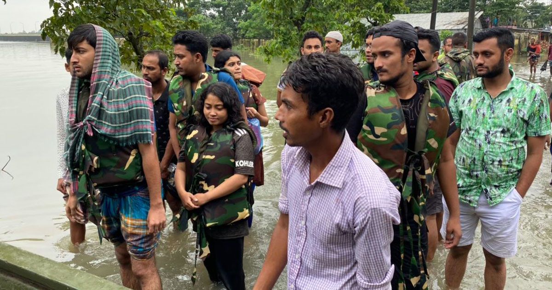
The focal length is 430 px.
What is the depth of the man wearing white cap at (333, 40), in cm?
520.7
